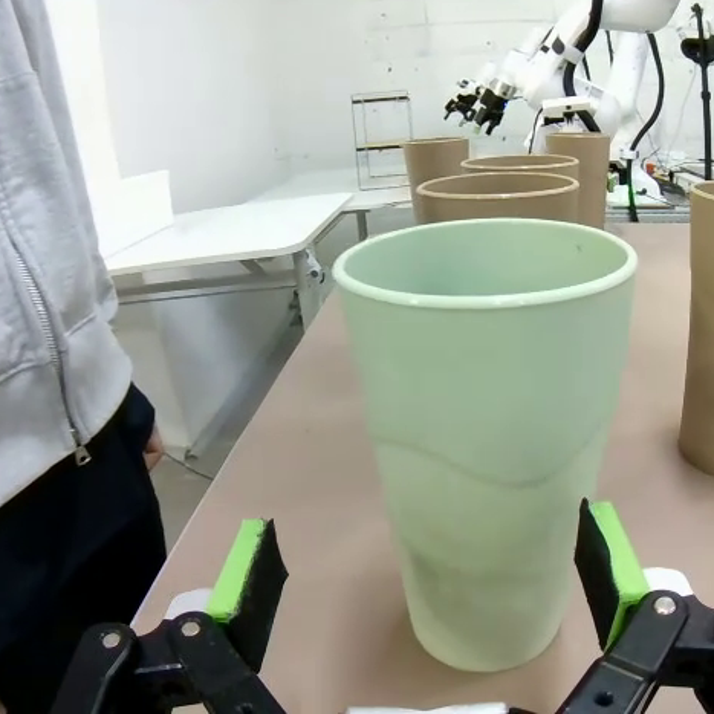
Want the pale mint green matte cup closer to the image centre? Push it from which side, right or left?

right

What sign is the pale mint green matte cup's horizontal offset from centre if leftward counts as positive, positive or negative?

negative

